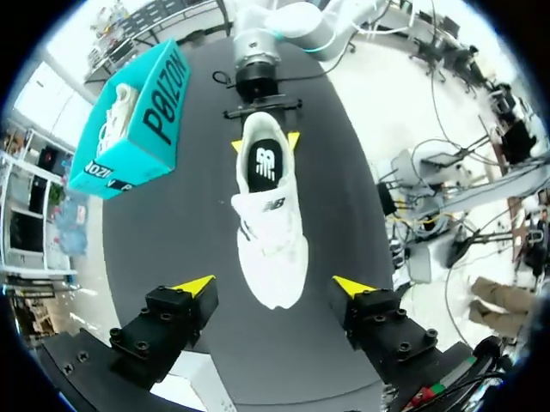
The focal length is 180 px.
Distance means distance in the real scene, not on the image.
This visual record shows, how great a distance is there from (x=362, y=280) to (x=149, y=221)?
0.457m

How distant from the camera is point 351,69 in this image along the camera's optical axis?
1292 millimetres

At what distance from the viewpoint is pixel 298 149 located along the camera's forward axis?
0.338m

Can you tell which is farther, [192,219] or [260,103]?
[192,219]

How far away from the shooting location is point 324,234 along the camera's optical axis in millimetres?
307

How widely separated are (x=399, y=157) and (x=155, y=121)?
114.8cm

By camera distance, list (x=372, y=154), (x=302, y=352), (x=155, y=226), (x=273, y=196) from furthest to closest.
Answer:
(x=372, y=154) → (x=155, y=226) → (x=302, y=352) → (x=273, y=196)

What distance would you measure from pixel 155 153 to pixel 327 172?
334mm

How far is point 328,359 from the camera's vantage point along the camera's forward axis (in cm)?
26.1

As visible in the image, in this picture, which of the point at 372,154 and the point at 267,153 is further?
the point at 372,154

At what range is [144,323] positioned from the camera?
0.049 meters

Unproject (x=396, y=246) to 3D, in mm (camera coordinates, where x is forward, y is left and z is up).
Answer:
(859, -694, -207)

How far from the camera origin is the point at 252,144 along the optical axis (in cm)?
29.6

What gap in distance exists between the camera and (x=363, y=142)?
114.2cm

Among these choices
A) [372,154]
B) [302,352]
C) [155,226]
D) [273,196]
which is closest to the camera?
[273,196]

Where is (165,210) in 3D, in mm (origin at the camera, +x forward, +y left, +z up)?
(336, 234, 0)

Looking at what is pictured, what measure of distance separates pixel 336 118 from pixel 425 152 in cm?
85.0

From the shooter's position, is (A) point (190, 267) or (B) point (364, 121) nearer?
(A) point (190, 267)

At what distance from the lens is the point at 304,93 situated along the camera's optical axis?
0.366m

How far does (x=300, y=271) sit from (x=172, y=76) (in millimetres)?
531

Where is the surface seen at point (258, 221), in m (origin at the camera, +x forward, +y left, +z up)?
(0.227, 0.022, -0.013)

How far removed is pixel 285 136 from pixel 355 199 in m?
0.181

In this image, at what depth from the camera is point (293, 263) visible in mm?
242
